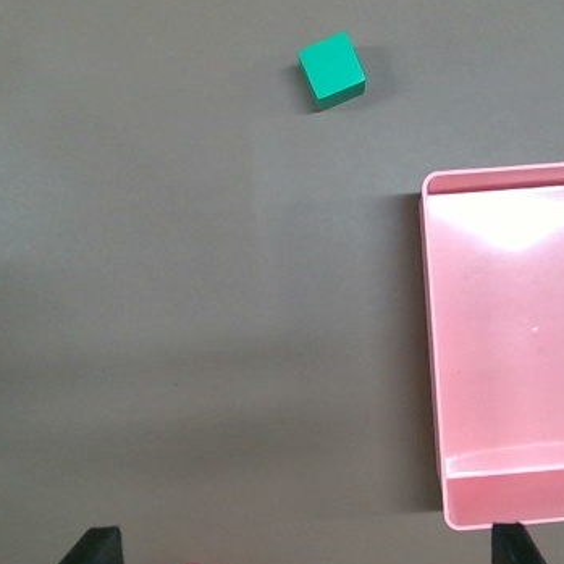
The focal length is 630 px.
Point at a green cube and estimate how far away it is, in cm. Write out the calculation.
Position in the image: (330, 62)
Edge pixels: (320, 41), (345, 100)
Size in the image = sqrt((345 - 320)^2 + (100 - 41)^2) = 64 px
True size: about 5.8 cm
Depth = focal length * true size / size in the image = 630 * 5.8 / 64 = 57.1 cm
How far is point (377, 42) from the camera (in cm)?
61.8
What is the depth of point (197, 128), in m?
0.62
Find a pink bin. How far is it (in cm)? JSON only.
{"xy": [563, 267], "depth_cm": 64.2}
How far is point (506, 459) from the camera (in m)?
0.66
